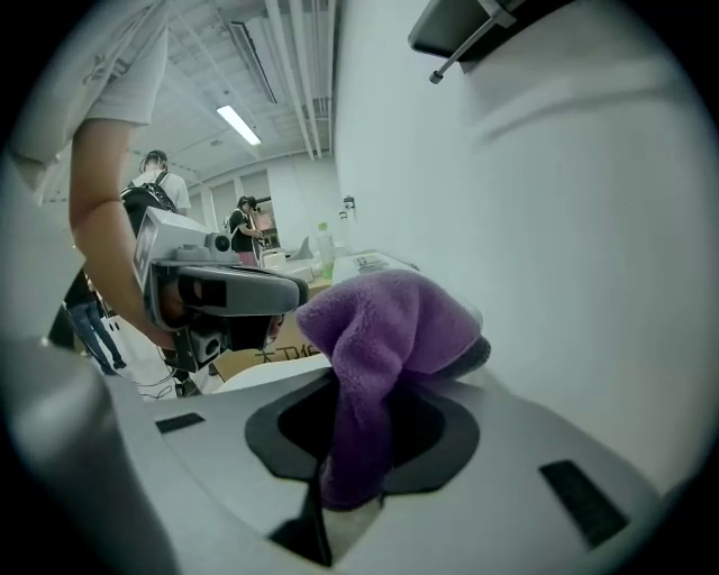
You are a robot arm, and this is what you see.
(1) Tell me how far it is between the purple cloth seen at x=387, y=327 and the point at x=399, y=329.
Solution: about 0.007 meters
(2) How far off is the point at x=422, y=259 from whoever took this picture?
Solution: about 0.476 meters
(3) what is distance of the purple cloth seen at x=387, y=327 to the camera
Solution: about 0.085 meters
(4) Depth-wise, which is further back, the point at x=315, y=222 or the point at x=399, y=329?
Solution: the point at x=315, y=222
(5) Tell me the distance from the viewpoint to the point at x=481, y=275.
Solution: about 0.256 meters
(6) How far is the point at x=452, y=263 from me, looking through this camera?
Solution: about 0.339 meters
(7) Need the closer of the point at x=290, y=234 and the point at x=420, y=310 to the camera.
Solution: the point at x=420, y=310
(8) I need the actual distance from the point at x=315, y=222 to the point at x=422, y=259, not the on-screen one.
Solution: about 3.522 meters
